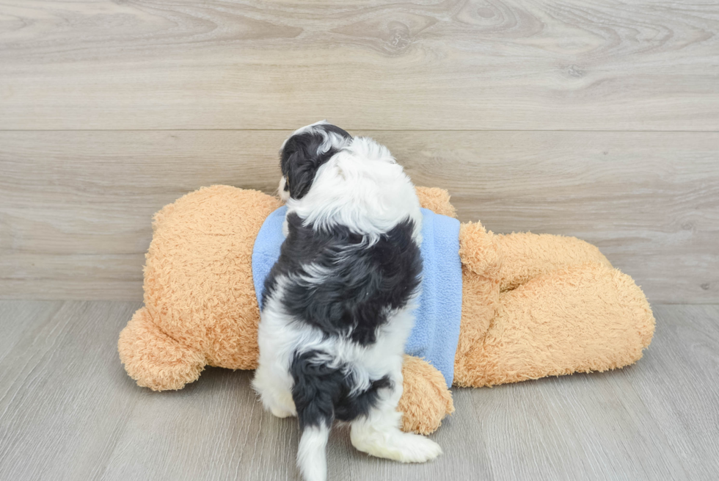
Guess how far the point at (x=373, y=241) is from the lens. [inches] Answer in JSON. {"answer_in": 28.2}
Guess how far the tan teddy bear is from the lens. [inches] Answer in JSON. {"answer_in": 32.7}
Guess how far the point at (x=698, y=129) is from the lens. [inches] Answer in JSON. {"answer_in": 35.2}
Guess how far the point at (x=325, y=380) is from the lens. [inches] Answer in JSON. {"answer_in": 27.2}
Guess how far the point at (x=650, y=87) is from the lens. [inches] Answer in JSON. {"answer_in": 34.4}
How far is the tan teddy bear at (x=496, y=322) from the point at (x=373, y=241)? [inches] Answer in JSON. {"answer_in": 8.0}
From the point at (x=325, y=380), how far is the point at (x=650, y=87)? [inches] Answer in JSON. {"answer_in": 20.4}
